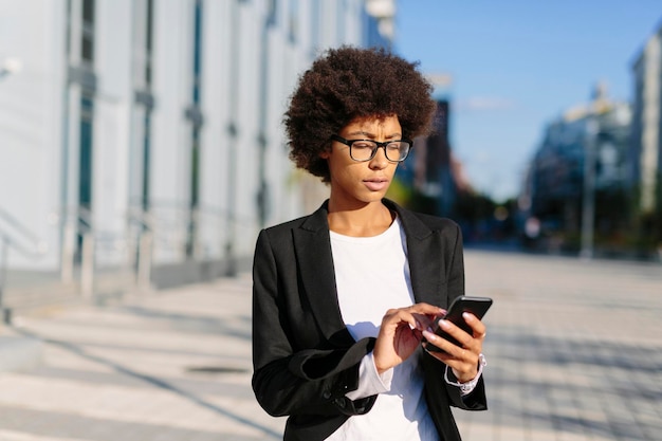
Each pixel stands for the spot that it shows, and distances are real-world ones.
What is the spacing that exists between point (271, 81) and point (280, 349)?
29654 millimetres

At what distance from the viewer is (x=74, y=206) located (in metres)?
15.6

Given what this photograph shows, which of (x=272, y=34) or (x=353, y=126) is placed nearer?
(x=353, y=126)

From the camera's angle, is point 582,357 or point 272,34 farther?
point 272,34

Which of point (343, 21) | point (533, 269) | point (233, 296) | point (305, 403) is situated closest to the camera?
point (305, 403)

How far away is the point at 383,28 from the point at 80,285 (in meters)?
65.6

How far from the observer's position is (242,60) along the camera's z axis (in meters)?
27.0

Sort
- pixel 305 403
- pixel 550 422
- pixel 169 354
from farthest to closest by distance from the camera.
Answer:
1. pixel 169 354
2. pixel 550 422
3. pixel 305 403

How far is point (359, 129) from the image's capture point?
2.02 metres

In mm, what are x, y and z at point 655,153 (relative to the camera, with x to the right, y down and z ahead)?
(30761, -6323, 77375)

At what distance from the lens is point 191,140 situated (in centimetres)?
2217

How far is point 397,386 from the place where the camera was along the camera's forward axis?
202cm

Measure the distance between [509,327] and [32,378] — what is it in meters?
7.46

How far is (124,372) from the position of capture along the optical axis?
8.05 metres

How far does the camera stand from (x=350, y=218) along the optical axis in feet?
7.00

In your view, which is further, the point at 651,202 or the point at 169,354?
the point at 651,202

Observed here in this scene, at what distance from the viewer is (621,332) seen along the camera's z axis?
12.3m

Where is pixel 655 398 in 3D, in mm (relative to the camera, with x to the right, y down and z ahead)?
(3008, 1649, 7566)

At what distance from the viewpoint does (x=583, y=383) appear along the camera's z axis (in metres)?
8.16

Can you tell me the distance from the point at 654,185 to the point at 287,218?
25626 millimetres

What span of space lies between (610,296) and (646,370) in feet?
32.9

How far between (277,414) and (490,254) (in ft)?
147

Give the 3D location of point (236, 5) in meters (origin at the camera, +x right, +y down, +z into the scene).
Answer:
(-3.01, -6.83, 25.95)
